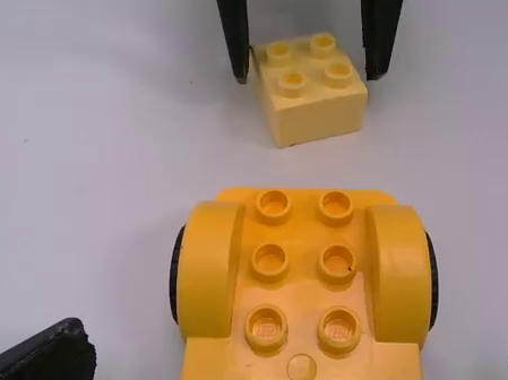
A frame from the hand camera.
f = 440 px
[request] how much to nudge the hand left or right for the pale yellow block near (309, 85)
I need it in centimeters. Reply in plain English.
[reply] Just about 0.3cm to the right.
[request] What's the forward offset of the pale yellow block near (309, 85) from the fingertips along the tool axis? I need it in centimeters. Reply in plain English.
[reply] Around 7.6cm to go.
[request] Based on the wrist camera, what up or down move of the end effector aligns it with the pale yellow block near (309, 85)? I need it in centimeters. Reply in plain English.
[reply] 3.8cm up in the wrist view.
